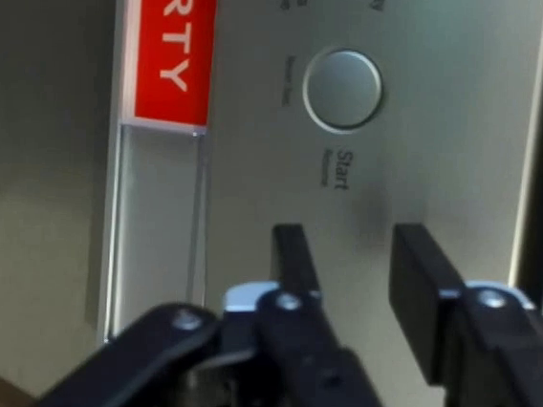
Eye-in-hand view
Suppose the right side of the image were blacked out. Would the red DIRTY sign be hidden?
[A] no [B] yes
[A]
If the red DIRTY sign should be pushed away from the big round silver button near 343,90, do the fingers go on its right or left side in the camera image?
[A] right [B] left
[A]
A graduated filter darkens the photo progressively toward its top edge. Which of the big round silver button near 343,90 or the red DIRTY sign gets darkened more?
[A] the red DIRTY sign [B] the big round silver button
[A]
